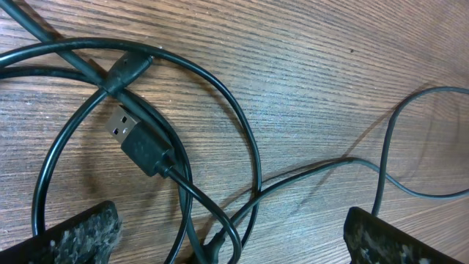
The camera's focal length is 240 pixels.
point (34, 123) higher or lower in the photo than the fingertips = higher
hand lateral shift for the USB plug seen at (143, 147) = 3.5 centimetres to the left
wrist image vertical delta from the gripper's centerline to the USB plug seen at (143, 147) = 2.6 centimetres up
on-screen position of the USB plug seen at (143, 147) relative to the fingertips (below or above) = above
